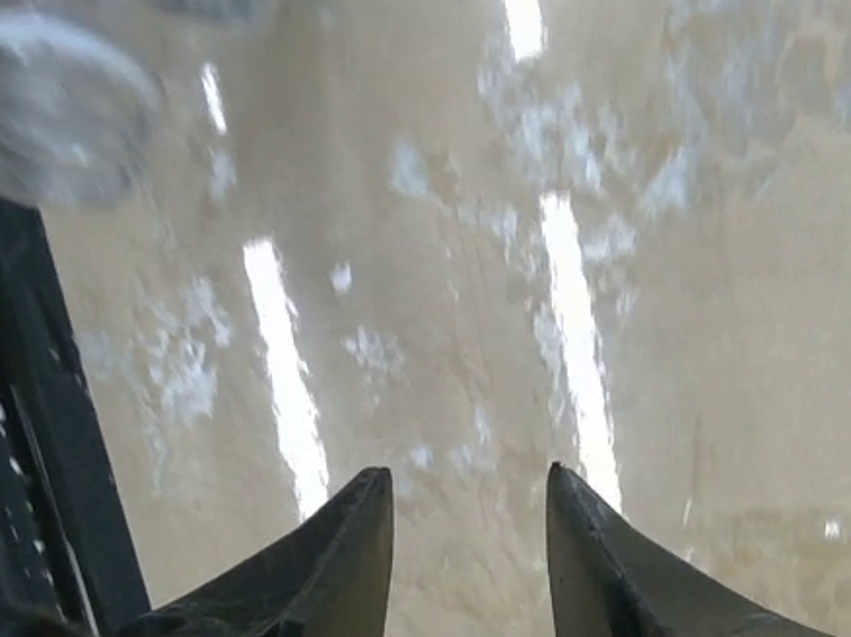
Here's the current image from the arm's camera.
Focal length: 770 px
Lining my fingers up with the bottle takes a sideways move of 5.7 centimetres left.
The axial distance from the jaws to the bottle is 2.9 centimetres.
